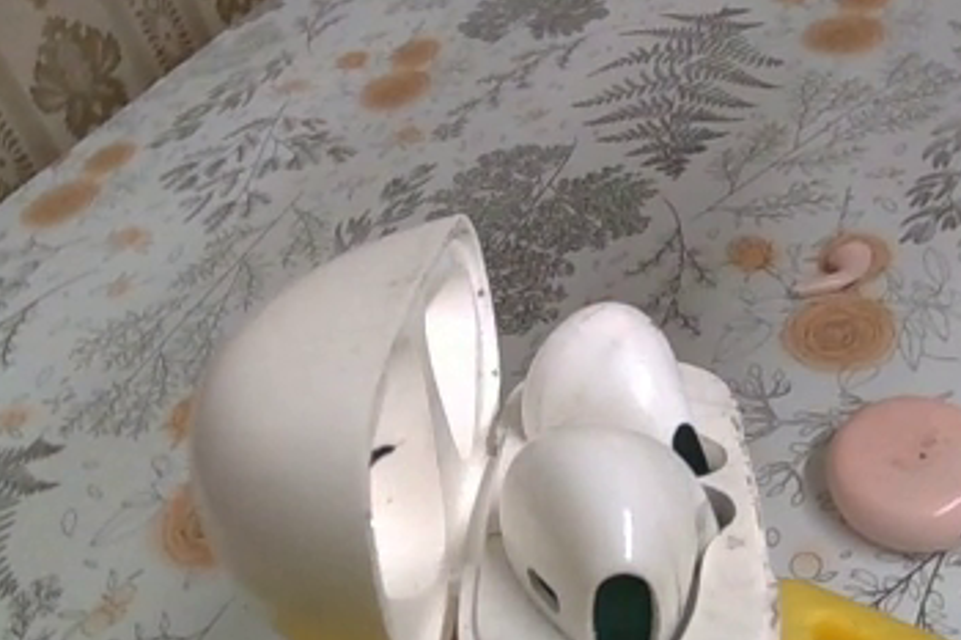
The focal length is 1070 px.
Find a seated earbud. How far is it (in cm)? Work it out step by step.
Location: (605, 526)
Edges: (564, 633), (637, 432)
Size in pixels = sqrt((637 - 564)^2 + (633 - 432)^2) = 214 px
Actual size ≈ 1.3 cm
Depth = focal length * actual size / size in pixels = 1070 * 1.3 / 214 = 6.5 cm
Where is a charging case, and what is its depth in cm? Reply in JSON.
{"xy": [355, 421], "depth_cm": 6.1}
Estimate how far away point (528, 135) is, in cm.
51.9
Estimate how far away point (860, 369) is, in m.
0.359
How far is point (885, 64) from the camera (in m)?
0.509
